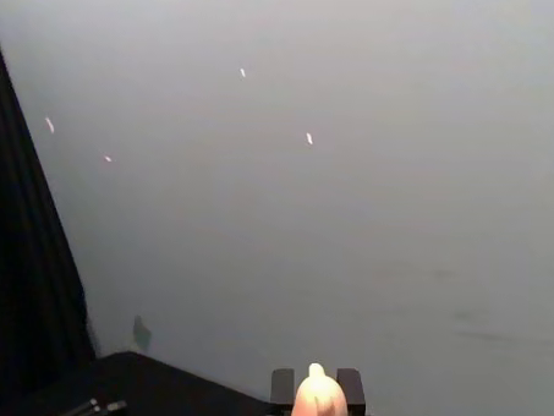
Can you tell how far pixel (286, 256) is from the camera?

0.577 m

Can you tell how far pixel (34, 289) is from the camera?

0.966 m

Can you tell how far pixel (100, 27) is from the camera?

0.716 m

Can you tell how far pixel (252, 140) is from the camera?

0.566 m

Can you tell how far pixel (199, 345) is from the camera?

0.762 m

